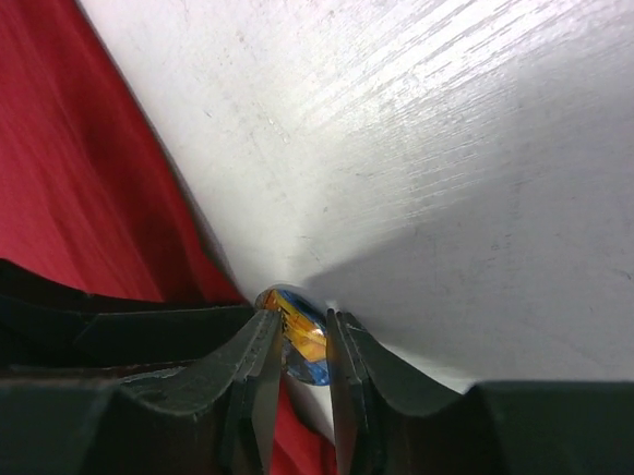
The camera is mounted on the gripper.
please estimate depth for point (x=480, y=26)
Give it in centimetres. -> About 8.3 cm.
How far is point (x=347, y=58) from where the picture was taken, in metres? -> Point (x=347, y=58) sits about 0.102 m away.
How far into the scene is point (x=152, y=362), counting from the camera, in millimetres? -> That's 185 mm.
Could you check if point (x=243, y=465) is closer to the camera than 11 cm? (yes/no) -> Yes
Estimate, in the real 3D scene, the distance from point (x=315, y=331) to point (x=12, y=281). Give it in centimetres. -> I'd say 13.1 cm.
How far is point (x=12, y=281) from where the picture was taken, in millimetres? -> Somewhere near 176 mm.
